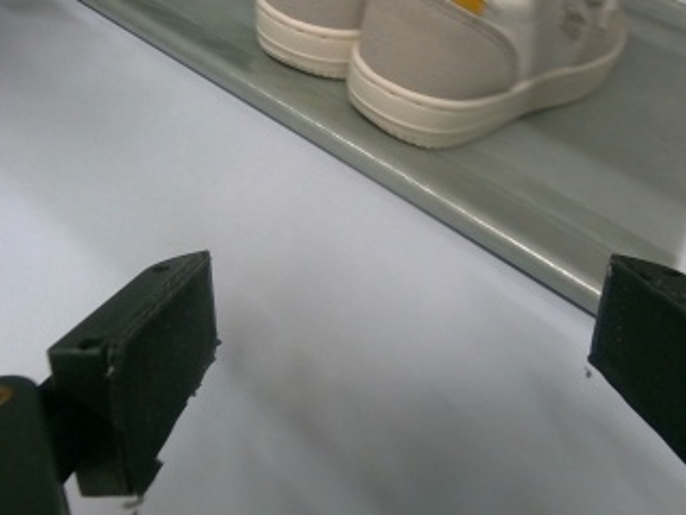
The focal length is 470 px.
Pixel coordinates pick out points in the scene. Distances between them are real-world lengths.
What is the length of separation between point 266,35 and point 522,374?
166 millimetres

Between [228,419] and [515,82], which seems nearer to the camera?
[228,419]

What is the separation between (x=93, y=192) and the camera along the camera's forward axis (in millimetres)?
154

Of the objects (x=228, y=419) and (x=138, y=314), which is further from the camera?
(x=228, y=419)

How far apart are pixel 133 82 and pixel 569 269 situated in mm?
180

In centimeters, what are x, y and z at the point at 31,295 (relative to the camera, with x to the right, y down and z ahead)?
(-8.5, 1.0, 12.9)

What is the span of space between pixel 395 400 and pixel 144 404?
7.0cm

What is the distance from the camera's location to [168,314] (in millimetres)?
74

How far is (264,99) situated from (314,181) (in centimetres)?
4.4

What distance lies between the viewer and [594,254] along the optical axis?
15.7 cm

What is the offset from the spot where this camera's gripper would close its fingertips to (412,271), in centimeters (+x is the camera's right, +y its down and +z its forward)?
(1.0, -0.2, 3.6)

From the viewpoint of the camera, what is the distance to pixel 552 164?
187 millimetres

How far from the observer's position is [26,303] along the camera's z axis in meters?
0.128

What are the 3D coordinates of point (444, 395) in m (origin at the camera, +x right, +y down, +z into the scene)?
(0.027, 0.037, 0.123)

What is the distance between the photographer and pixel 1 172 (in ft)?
0.507

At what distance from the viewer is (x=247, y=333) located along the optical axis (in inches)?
5.07

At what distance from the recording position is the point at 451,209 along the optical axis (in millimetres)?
158

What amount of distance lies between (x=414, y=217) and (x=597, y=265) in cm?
6.3

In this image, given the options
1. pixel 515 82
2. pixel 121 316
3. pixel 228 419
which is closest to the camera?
pixel 121 316

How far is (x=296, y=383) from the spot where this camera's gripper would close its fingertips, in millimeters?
37

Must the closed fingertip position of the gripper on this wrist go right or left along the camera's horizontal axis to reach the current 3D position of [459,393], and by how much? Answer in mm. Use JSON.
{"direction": "right", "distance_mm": 19}

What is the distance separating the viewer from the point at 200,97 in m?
0.190

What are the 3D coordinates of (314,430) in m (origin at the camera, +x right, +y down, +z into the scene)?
(-0.007, 0.042, 0.115)

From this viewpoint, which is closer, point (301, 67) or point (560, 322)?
point (560, 322)

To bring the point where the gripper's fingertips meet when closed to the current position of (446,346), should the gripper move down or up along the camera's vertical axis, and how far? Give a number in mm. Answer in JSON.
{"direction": "down", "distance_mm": 19}

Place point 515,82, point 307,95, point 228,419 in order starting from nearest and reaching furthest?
point 228,419
point 515,82
point 307,95

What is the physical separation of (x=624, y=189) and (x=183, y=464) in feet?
0.598
